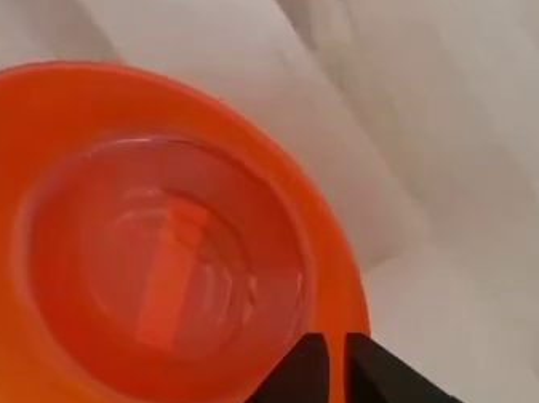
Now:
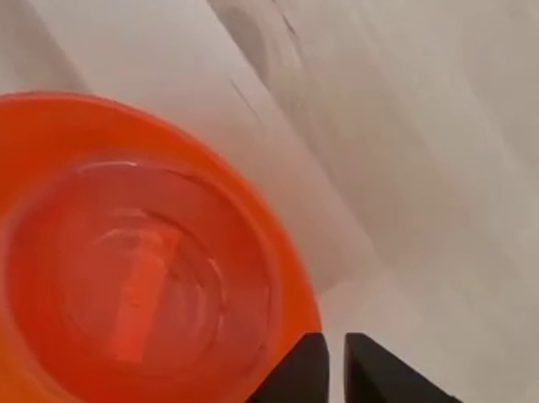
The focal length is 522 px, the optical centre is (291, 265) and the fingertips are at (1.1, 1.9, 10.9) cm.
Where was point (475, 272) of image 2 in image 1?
[532, 247]
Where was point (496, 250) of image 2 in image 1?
out of view
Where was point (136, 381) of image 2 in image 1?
[165, 365]
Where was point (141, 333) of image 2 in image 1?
[168, 316]
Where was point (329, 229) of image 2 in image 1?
[377, 202]
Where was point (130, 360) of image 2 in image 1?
[158, 344]
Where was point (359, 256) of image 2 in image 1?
[408, 231]
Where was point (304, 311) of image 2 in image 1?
[343, 290]
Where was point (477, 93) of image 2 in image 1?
out of view
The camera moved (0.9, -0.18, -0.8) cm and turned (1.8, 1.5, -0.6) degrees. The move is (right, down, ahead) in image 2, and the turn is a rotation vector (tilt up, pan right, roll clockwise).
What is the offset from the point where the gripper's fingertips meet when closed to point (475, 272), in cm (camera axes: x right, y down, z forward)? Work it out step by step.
Same point in image 1: (532, 247)
Lens distortion: small
Corrected for the turn = (532, 247) rotated by (-1.8, -1.5, 0.6) degrees = (516, 266)
Parallax in x = 516 - 475 = 41 px
Pixels from centre = 516 - 291 = 225 px
Depth = (focal length · move right - pixels from centre · move ahead) / parallax = (522 · 0.9 - 225 · (-0.8)) / 41 = (469.8 - (-180)) / 41 = 649.8 / 41 = 15.8 cm
Right of the camera = (x - centre x) · depth / focal length = (475 - 291) · 15.8 / 522 = 5.6 cm
Down from the camera = (y - centre y) · depth / focal length = (272 - 265) · 15.8 / 522 = 0.2 cm
Offset = (right, down, depth) - fingertips = (5.6, 0.2, 15.8) - (1.1, 1.9, 10.9) = (4.5, -1.7, 4.9) cm
Between the fingers? no
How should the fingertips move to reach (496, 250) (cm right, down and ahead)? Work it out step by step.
Same point in image 1: out of view, so can't triangulate
Depth ≈ 15.3 cm
Right of the camera = (x - centre x) · depth / focal length = (496 - 291) · 15.3 / 522 = 6.0 cm
Down from the camera = (y - centre y) · depth / focal length = (250 - 265) · 15.3 / 522 = -0.4 cm
Offset = (right, down, depth) - fingertips = (6.0, -0.4, 15.3) - (1.1, 1.9, 10.9) = (4.9, -2.3, 4.4) cm
Between the fingers? no
